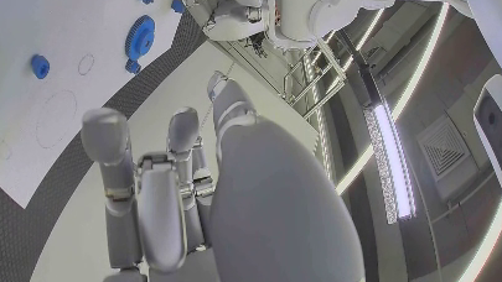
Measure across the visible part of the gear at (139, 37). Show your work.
Physical span: about 6.1 cm
Endpoints: (131, 60), (148, 17)
Apparent span = sqrt((148 - 131)^2 + (60 - 17)^2) = 46 px
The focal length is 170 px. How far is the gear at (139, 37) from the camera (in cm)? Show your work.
Distance from the camera = focal length * physical span / apparent span = 170 * 6.1 / 46 = 22.5 cm
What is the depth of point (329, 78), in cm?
302.4
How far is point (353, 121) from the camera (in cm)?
228.6
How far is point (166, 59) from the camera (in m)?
0.44
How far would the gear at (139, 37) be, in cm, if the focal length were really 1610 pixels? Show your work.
Distance from the camera = focal length * physical span / apparent span = 1610 * 6.1 / 46 = 213.5 cm
